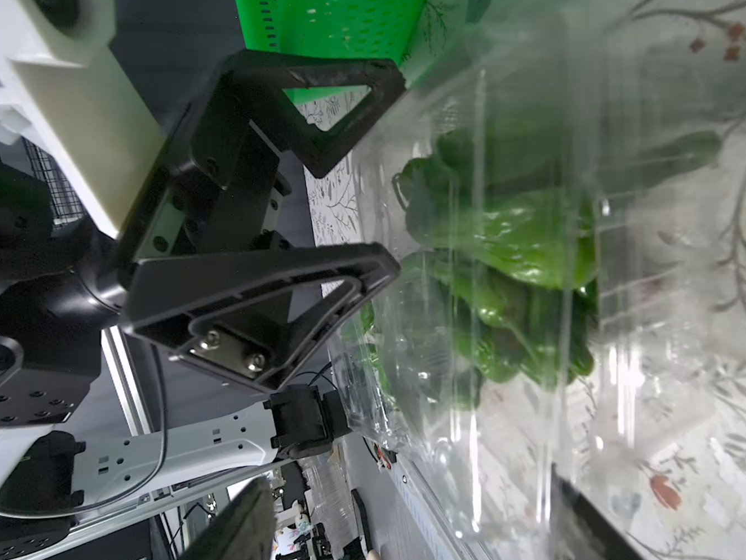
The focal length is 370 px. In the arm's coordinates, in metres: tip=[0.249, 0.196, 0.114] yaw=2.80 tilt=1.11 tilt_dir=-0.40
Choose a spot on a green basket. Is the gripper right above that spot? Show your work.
Green basket: pixel (320, 8)
Spot straight below the gripper: (679, 376)
Gap right in the image ≈ -0.180 m
Gap up in the image ≈ 0.131 m
Image right, in the arm's axes = (cos(yaw), sin(yaw)) = (cos(2.80), sin(2.80)) = (-0.942, 0.335)
Image up, in the arm's axes = (-sin(yaw), cos(yaw)) = (-0.335, -0.942)
Move = gap right × image right + gap up × image up = -0.180 × (-0.942, 0.335) + 0.131 × (-0.335, -0.942) = (0.126, -0.184) m
Target = tip + move = (0.249, 0.196) + (0.126, -0.184) = (0.375, 0.012) m
Distance to move = √(0.126² + (-0.184)²) = 0.223 m
Lined up (within 0.02 m)? 0.223 ≥ 0.02, so no
